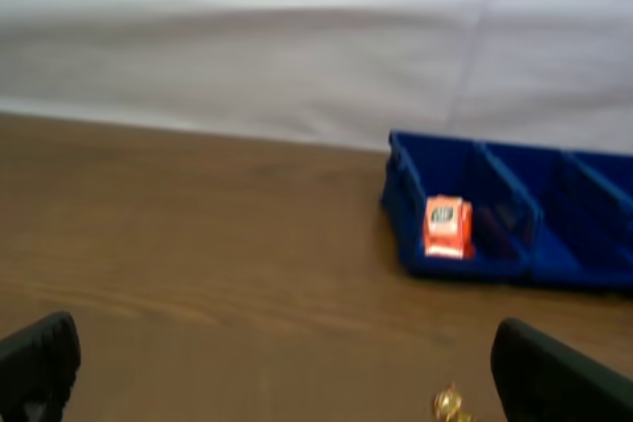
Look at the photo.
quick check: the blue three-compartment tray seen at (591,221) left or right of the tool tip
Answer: Right
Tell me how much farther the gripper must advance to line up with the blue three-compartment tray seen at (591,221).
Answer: 301mm
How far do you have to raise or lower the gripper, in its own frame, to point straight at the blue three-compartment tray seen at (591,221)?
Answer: 142mm down
